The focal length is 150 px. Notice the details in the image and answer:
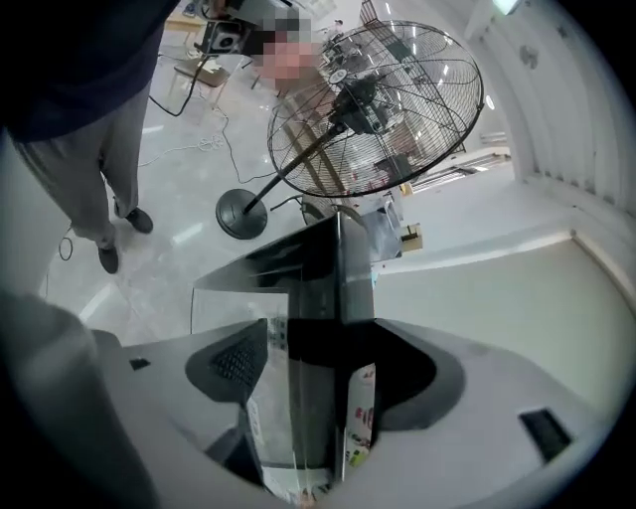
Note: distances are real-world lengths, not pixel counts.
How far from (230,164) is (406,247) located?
181.6 centimetres

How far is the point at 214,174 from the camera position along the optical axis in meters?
0.946

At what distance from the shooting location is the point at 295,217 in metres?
1.523

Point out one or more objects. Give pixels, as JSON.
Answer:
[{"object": "door", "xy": [313, 299]}]

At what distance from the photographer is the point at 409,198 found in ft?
9.241

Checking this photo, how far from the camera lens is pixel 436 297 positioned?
1.025 metres

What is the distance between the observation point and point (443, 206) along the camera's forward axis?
1748mm

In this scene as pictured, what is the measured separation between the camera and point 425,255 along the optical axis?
1234mm

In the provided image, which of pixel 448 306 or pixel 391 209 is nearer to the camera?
pixel 448 306

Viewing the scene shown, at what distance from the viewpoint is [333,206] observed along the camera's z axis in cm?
138.7

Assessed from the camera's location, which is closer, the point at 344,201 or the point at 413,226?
the point at 413,226

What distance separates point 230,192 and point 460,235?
203.0 cm

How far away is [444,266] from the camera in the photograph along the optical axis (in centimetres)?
118.4

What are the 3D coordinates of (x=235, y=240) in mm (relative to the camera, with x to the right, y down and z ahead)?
(-626, -65, 1008)

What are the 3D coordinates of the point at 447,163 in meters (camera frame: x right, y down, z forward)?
(4.532, -3.060, 3.996)

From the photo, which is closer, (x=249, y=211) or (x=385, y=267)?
(x=249, y=211)

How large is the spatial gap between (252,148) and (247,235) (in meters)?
0.919

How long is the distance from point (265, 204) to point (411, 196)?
3.071 meters
